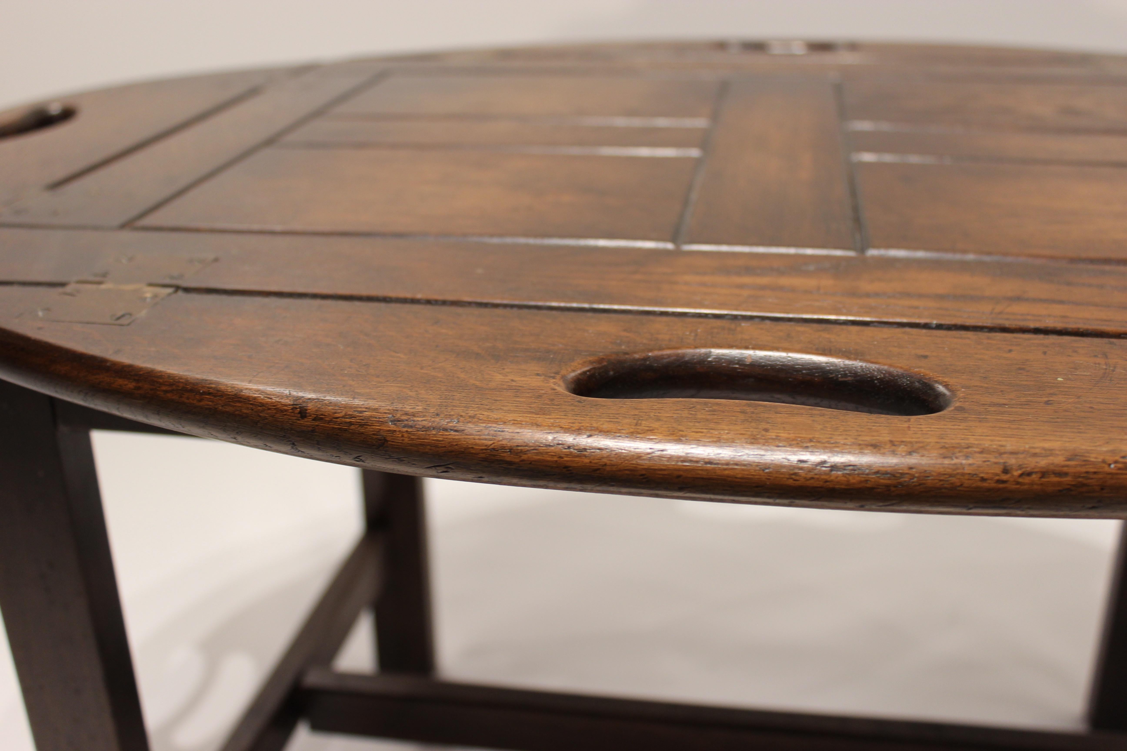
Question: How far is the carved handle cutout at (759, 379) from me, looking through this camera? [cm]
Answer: Approximately 52.0 cm.

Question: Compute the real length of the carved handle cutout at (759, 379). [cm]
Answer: I'd say 11.9 cm.

